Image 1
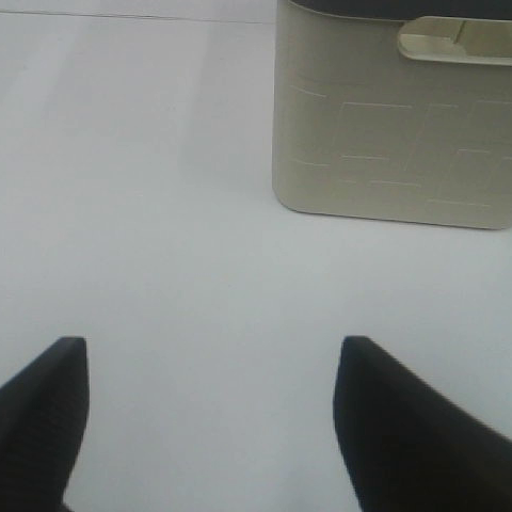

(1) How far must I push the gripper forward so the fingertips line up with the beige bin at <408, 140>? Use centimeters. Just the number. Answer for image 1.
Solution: 28.8
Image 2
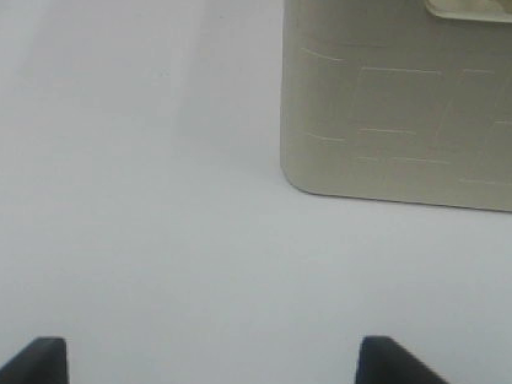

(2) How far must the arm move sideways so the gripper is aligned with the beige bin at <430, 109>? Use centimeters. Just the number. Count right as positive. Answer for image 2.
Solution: 14.6
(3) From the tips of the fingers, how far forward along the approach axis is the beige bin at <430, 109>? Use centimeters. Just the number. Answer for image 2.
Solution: 28.8
